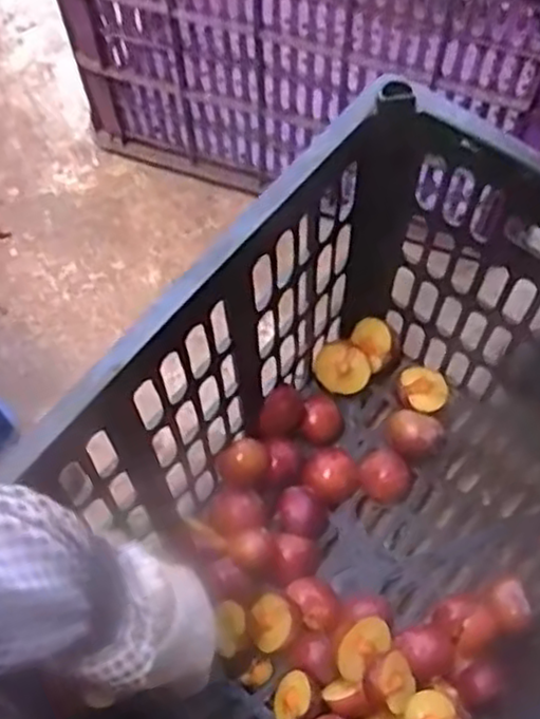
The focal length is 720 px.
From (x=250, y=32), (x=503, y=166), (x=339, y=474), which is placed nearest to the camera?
(x=503, y=166)

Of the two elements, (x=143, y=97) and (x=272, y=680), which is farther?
(x=143, y=97)

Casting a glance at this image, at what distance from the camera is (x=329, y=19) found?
2.337 feet

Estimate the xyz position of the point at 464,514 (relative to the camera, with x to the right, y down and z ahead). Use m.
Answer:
(0.185, 0.152, 0.668)

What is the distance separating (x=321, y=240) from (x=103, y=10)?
14.50 inches

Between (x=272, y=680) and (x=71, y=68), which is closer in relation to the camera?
(x=272, y=680)

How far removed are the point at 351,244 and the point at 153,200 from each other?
339mm

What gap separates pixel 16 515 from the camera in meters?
0.324

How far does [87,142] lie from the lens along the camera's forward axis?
3.105ft

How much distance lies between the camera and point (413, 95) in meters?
0.545

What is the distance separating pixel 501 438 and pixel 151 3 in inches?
20.39

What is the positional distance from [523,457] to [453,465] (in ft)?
0.216

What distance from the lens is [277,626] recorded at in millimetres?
575

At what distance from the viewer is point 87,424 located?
1.410ft

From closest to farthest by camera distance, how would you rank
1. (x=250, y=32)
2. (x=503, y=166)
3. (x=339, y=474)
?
(x=503, y=166), (x=339, y=474), (x=250, y=32)

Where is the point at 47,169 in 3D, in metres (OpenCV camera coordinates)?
(-0.260, -0.203, 0.934)

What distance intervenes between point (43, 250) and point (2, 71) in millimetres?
275

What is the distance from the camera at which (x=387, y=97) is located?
54.6cm

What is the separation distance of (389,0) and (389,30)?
23mm

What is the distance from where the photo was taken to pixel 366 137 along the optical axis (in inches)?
21.58

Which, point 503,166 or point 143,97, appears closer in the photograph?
point 503,166

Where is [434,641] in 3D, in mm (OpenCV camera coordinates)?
(134, 229, 543)

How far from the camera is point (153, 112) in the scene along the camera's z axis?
2.929 ft
